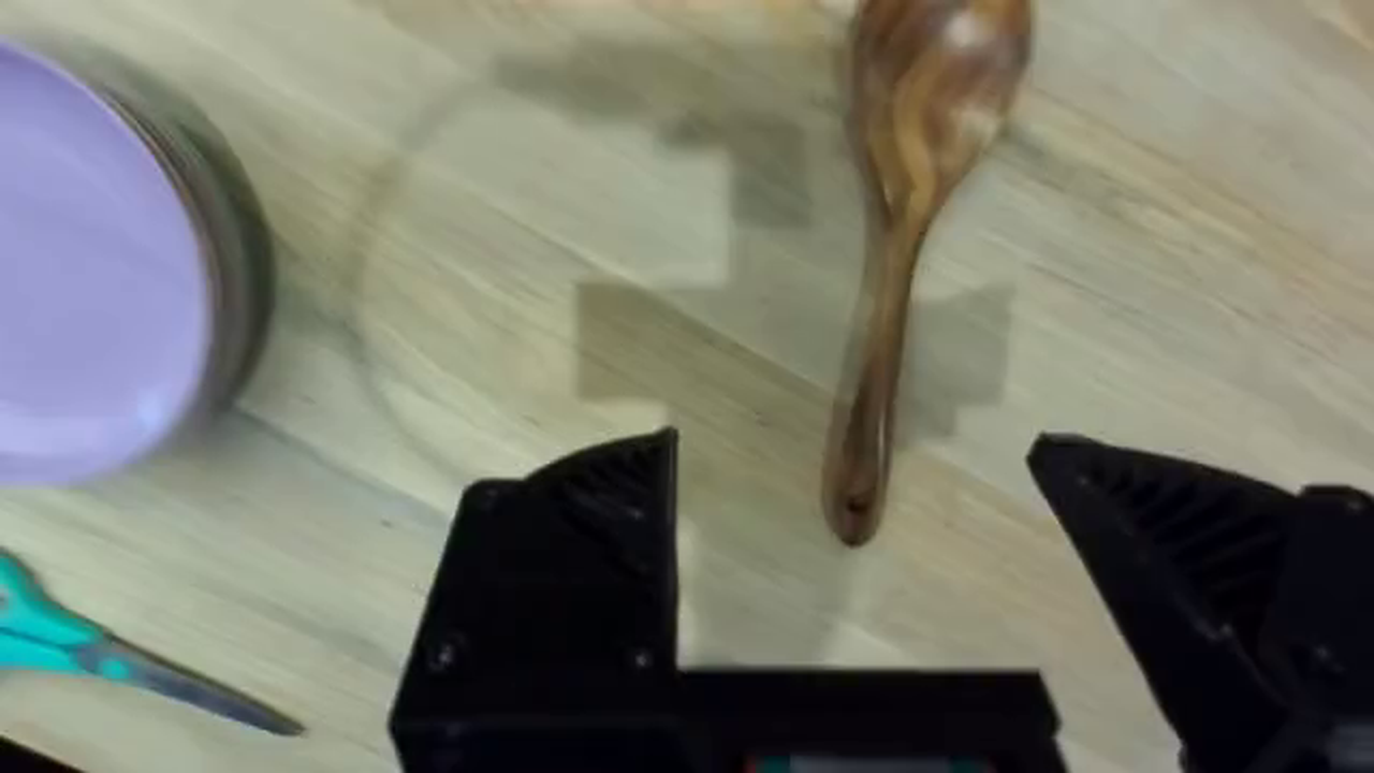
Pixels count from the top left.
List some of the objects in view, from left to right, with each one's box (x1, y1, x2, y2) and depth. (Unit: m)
- teal scissors: [0, 550, 303, 736], 0.382 m
- purple plate: [0, 43, 215, 485], 0.318 m
- brown wooden spoon: [824, 0, 1033, 545], 0.303 m

